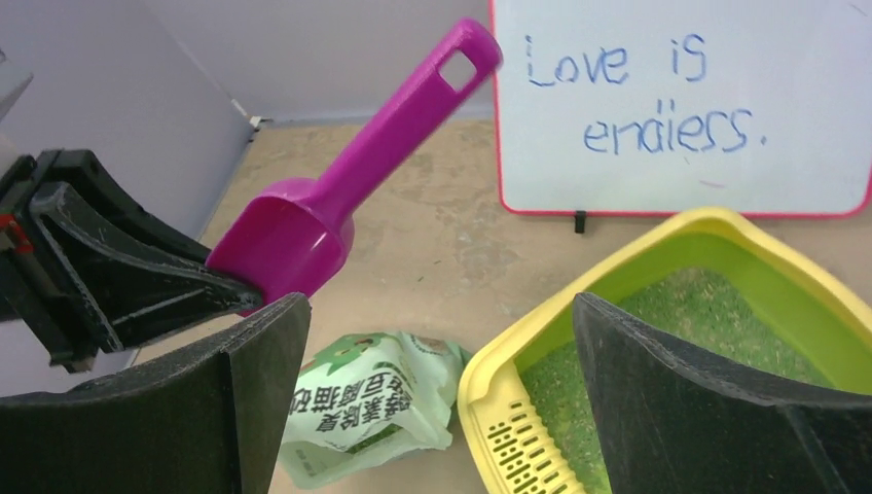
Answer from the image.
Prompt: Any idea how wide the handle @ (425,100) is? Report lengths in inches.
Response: about 0.8 in

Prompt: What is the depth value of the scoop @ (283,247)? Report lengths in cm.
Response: about 24.8 cm

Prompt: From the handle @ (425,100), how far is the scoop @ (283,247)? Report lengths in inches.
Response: about 4.9 in

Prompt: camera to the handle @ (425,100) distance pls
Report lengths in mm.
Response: about 175 mm

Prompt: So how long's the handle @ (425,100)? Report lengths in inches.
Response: about 4.3 in

